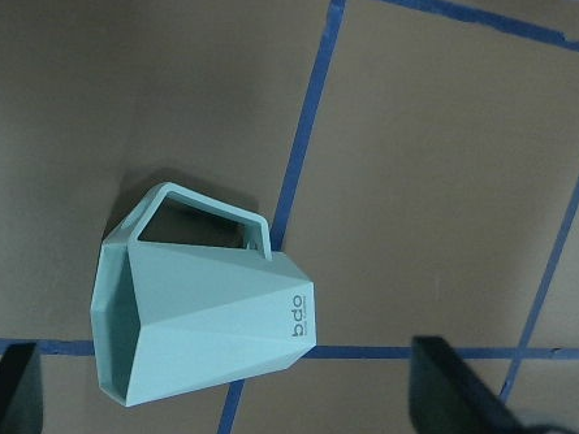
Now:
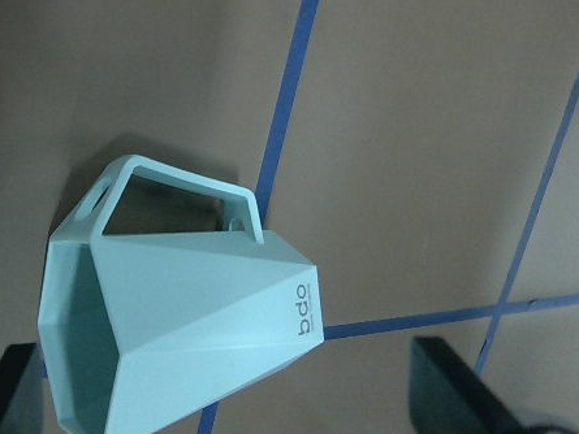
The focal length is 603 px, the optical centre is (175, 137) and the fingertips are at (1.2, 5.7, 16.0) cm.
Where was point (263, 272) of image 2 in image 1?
[265, 281]
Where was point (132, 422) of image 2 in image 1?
[148, 383]
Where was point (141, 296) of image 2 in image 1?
[161, 287]
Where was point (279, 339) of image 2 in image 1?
[274, 337]
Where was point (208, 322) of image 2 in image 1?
[214, 313]
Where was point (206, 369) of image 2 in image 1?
[210, 350]
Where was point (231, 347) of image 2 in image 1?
[232, 335]
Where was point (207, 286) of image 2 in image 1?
[215, 286]
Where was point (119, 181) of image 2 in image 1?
[154, 201]
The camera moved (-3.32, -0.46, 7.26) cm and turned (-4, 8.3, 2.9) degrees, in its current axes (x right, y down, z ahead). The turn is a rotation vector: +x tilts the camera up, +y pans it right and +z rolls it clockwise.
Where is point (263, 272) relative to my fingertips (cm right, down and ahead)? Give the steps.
In image 1: (265, 281)
Lens distortion: small
Corrected for the turn = (265, 281) rotated by (4, -8.3, -2.9) degrees = (182, 233)
Disparity in x = 182 - 263 = -81 px
Pixels from centre = 182 - 175 = 7 px
Depth = (focal length * move right - pixels from centre * move ahead) / disparity = (603 * (-3.32) - 7 * 7.26) / (-81) = (-2001.96 - 50.82) / (-81) = -2052.78 / (-81) = 25.3 cm
Right of the camera = (x - centre x) * depth / focal length = (263 - 175) * 25.3 / 603 = 3.7 cm
Down from the camera = (y - centre y) * depth / focal length = (272 - 137) * 25.3 / 603 = 5.7 cm
Offset = (right, down, depth) - fingertips = (3.7, 5.7, 25.3) - (1.2, 5.7, 16.0) = (2.5, 0.0, 9.3) cm
Is that point where the fingertips would close? no
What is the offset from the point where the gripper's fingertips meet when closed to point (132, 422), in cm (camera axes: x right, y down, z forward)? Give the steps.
In image 1: (148, 383)
Lens distortion: small
Corrected for the turn = (148, 383) rotated by (4, -8.3, -2.9) degrees = (73, 342)
Disparity in y = 342 - 422 = -80 px
Pixels from centre = 342 - 137 = 205 px
Depth = (focal length * move down - pixels from centre * move ahead) / disparity = (603 * (-0.46) - 205 * 7.26) / (-80) = (-277.38 - 1488.3) / (-80) = -1765.68 / (-80) = 22.1 cm
Right of the camera = (x - centre x) * depth / focal length = (132 - 175) * 22.1 / 603 = -1.6 cm
Down from the camera = (y - centre y) * depth / focal length = (422 - 137) * 22.1 / 603 = 10.4 cm
Offset = (right, down, depth) - fingertips = (-1.6, 10.4, 22.1) - (1.2, 5.7, 16.0) = (-2.8, 4.7, 6.1) cm
Is that point where the fingertips would close? no
